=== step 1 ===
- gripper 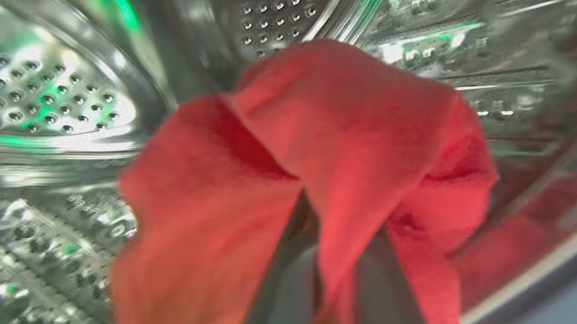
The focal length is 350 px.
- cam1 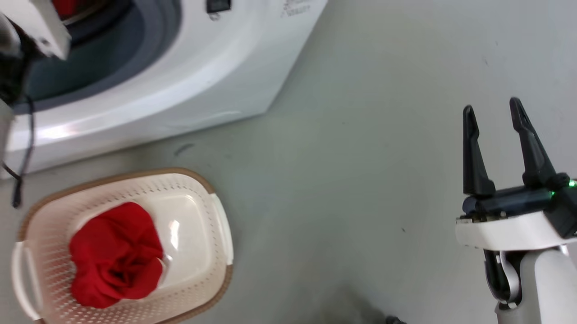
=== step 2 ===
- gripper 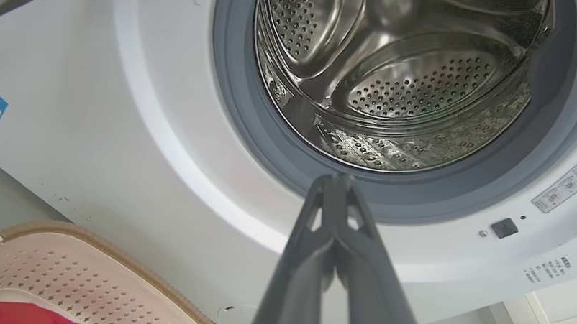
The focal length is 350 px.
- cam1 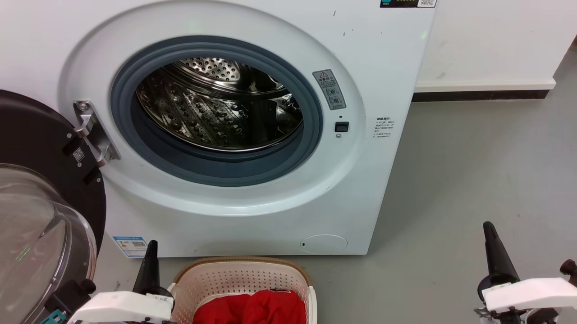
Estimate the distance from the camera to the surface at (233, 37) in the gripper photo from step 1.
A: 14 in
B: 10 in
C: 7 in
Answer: A
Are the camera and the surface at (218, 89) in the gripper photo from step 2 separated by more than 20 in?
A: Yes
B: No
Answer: B
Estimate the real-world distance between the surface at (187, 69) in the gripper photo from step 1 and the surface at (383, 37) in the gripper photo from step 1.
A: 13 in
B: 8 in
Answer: B
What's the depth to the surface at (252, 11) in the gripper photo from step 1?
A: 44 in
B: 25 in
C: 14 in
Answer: C
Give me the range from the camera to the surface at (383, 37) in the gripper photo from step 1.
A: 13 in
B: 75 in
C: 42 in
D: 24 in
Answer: A
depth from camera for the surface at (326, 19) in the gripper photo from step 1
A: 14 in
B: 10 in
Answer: A
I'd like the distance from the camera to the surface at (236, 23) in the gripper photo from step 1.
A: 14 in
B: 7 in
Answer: A
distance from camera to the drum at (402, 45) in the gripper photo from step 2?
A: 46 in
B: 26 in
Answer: B
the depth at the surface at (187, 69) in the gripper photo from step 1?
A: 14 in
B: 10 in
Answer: A
